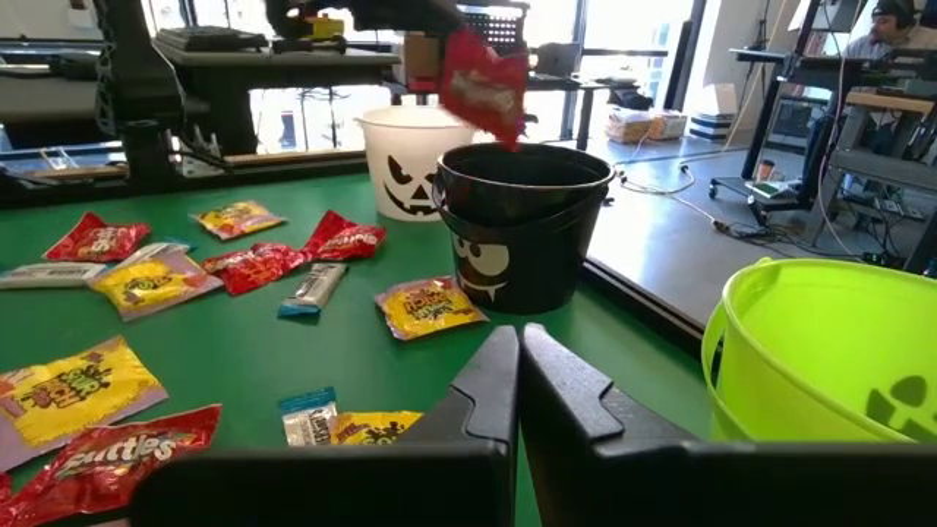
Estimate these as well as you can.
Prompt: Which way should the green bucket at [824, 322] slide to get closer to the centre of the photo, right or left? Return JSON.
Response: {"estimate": "left"}

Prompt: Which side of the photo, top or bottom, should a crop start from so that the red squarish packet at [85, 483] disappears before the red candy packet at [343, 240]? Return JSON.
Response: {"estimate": "bottom"}

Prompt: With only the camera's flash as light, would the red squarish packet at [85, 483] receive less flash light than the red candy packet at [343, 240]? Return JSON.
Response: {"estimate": "no"}

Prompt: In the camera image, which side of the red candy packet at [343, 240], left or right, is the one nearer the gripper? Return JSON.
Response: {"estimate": "right"}

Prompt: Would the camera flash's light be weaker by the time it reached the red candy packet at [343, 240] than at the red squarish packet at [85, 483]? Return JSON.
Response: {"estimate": "yes"}

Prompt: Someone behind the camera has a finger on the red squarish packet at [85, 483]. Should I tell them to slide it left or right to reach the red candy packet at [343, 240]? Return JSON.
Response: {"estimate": "right"}

